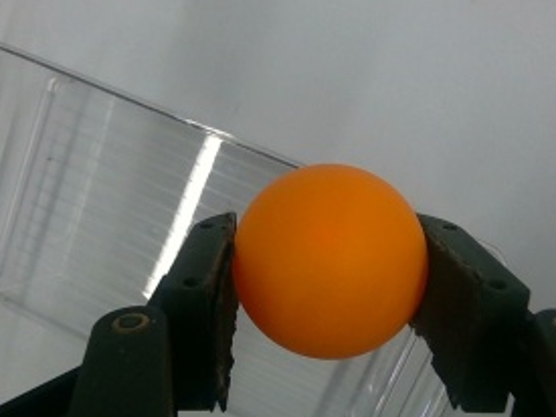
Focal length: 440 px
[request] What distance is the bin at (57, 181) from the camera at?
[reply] The range from the camera to the bin at (57, 181) is 11.0 inches.
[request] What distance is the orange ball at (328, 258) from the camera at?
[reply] The range from the camera to the orange ball at (328, 258) is 2.8 inches.
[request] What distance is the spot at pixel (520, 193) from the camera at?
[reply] The range from the camera to the spot at pixel (520, 193) is 8.7 inches.
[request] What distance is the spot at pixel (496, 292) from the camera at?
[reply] The range from the camera to the spot at pixel (496, 292) is 2.4 inches.
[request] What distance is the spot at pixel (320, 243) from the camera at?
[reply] The range from the camera to the spot at pixel (320, 243) is 2.9 inches.
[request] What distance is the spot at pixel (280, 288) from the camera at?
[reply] The range from the camera to the spot at pixel (280, 288) is 2.9 inches.
